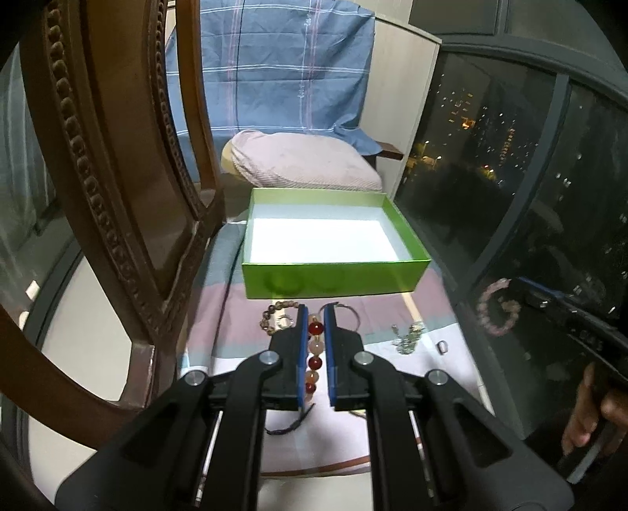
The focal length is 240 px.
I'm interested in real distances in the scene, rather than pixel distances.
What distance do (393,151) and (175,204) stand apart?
0.989 m

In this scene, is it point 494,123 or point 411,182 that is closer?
point 494,123

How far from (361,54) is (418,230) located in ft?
3.071

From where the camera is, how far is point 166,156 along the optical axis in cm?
21.1

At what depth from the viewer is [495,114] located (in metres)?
0.629

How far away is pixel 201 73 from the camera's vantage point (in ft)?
0.826

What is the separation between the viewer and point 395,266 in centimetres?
32.9

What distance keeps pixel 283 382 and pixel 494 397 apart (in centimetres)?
98.7

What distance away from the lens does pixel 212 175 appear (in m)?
0.357

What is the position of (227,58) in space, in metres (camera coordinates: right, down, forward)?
(-0.357, -0.796, 0.727)

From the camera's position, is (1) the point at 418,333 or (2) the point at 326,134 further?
(2) the point at 326,134

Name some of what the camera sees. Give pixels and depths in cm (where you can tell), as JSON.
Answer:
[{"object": "metal hoop", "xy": [349, 315]}, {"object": "open green box", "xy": [329, 280], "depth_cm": 32.9}, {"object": "brown bead bracelet", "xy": [274, 318]}]

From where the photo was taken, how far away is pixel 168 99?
0.189 metres

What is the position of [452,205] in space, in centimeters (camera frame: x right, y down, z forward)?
(63.4, -19.9, 95.9)

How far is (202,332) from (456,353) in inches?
13.91

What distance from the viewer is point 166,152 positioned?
21.0 centimetres

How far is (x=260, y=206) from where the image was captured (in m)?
0.459

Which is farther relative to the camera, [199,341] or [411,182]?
[411,182]
